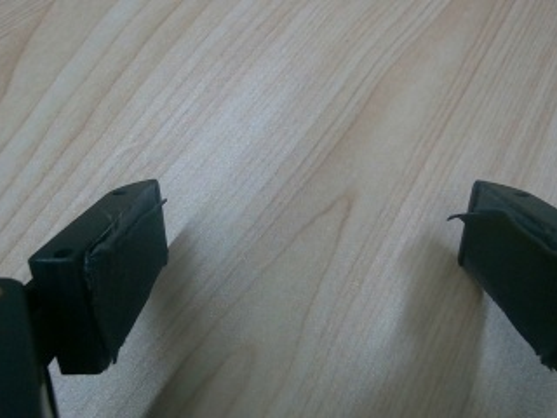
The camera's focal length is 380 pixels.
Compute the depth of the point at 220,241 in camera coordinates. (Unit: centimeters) 10.4 centimeters.
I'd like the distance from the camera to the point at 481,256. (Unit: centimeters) 8.3 centimeters.
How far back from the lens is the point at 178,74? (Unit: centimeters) 12.9 centimeters.
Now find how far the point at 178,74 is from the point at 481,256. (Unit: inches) 4.3 inches.
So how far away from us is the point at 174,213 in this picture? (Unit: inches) 4.2 inches.
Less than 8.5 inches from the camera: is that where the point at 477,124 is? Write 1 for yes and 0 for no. 1
